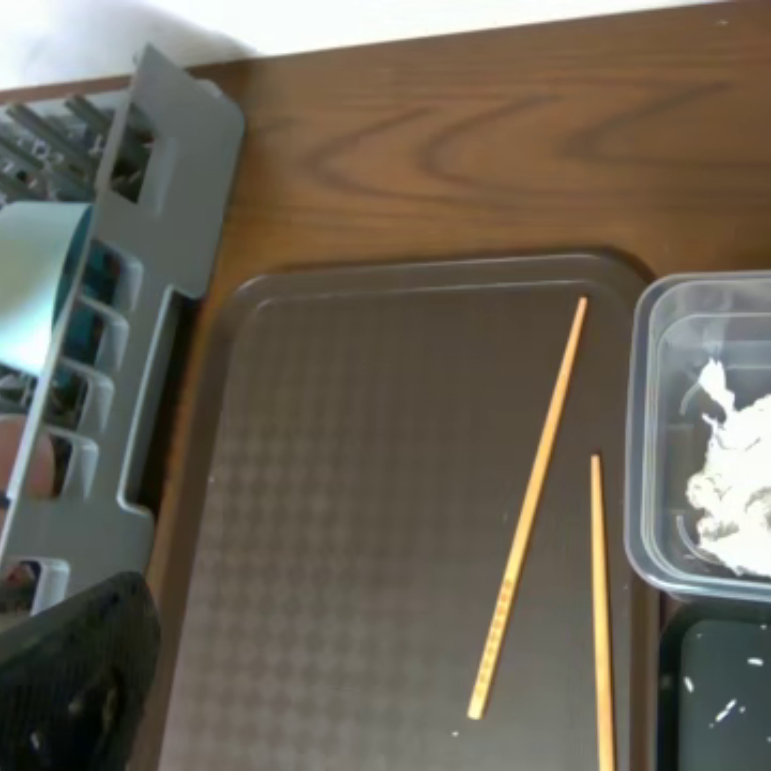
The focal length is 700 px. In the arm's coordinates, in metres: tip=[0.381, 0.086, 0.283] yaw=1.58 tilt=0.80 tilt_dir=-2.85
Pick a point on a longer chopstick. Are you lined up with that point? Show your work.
Longer chopstick: pixel (575, 333)
Going straight down, the gripper lands at: (648, 627)
Offset right in the image ≈ -0.031 m
Offset up in the image ≈ 0.163 m
Image right, in the arm's axes = (cos(yaw), sin(yaw)) = (cos(1.58), sin(1.58)) = (-0.009, 1.000)
Image up, in the arm's axes = (-sin(yaw), cos(yaw)) = (-1.000, -0.009)
Move = offset right × image right + offset up × image up = -0.031 × (-0.009, 1.000) + 0.163 × (-1.000, -0.009) = (-0.163, -0.032) m
Goal = tip + move = (0.381, 0.086) + (-0.163, -0.032) = (0.218, 0.054) m
Distance to move = √((-0.163)² + (-0.032)²) = 0.166 m
Lined up (within 0.02 m)? 0.166 ≥ 0.02, so no
